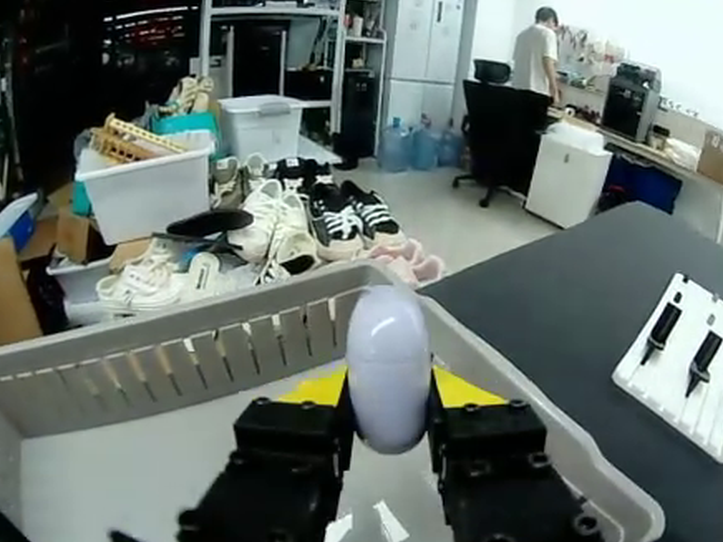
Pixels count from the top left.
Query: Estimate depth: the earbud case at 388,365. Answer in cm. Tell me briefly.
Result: Looking through the camera, the earbud case at 388,365 is about 9.4 cm away.
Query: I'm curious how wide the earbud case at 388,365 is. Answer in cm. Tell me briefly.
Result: The real-world width of the earbud case at 388,365 is close to 2.5 cm.
